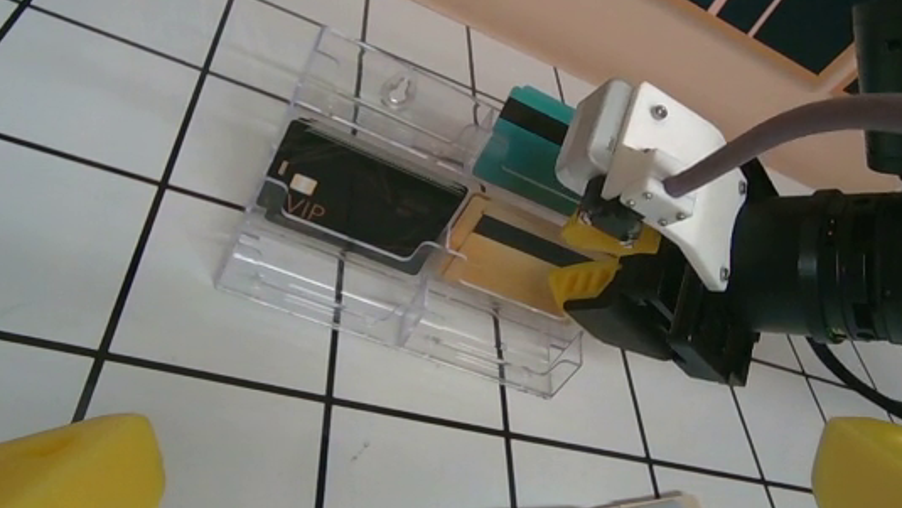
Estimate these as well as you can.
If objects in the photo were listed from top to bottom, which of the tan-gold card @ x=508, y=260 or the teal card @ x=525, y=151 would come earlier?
the teal card
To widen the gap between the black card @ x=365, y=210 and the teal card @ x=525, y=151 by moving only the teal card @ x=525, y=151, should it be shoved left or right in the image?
right
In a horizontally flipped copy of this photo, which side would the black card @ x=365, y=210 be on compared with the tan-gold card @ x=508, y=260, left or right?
right
